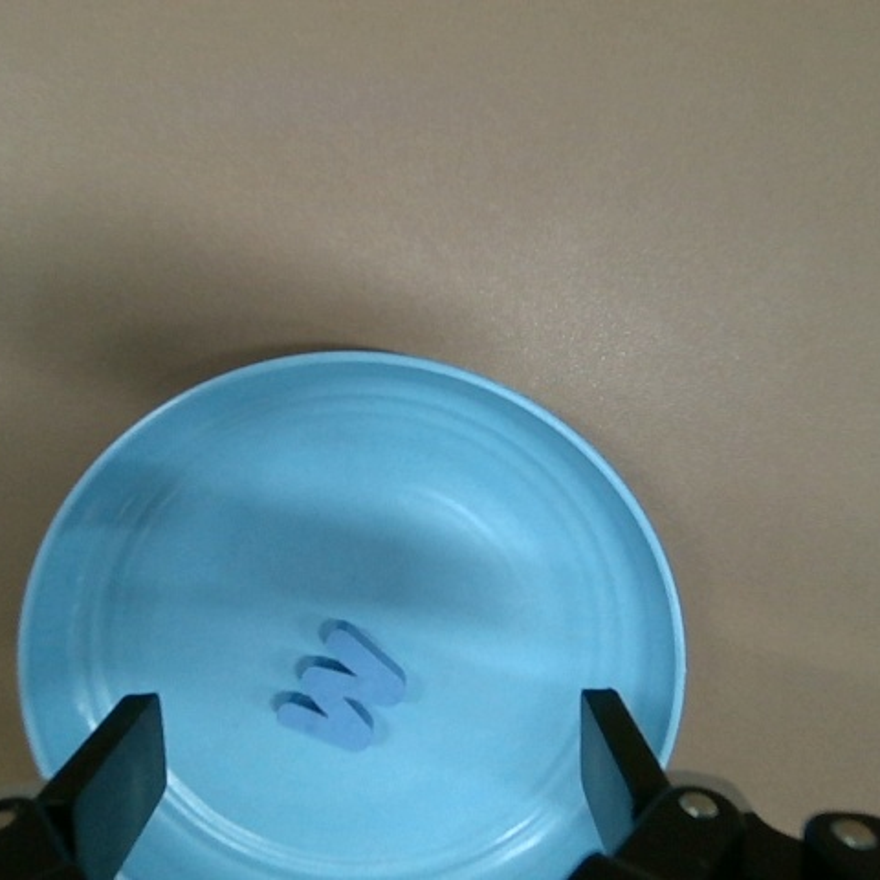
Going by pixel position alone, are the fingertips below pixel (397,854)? no
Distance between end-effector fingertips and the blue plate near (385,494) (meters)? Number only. 0.072
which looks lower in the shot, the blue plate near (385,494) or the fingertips the fingertips
